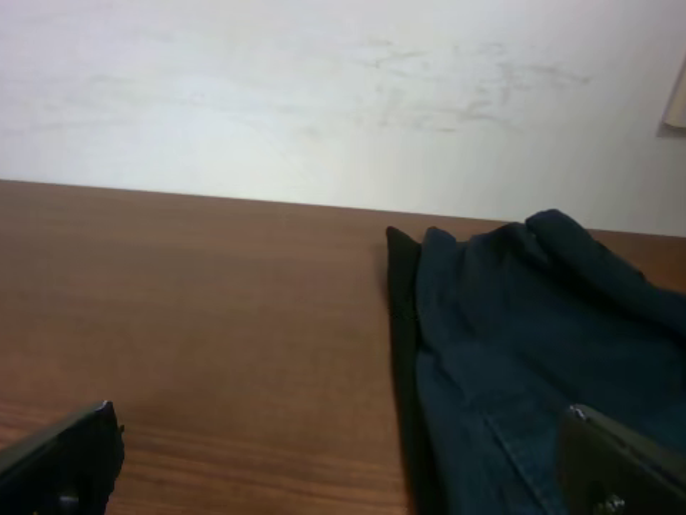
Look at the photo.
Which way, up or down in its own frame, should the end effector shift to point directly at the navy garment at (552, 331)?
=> It's down in the gripper's frame.
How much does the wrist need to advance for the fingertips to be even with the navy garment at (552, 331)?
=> 25.8 cm from the fingertips.
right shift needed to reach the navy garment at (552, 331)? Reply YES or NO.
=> YES
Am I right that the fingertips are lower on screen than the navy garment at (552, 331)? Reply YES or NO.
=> YES.
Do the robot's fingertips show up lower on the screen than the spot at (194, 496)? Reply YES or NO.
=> NO.
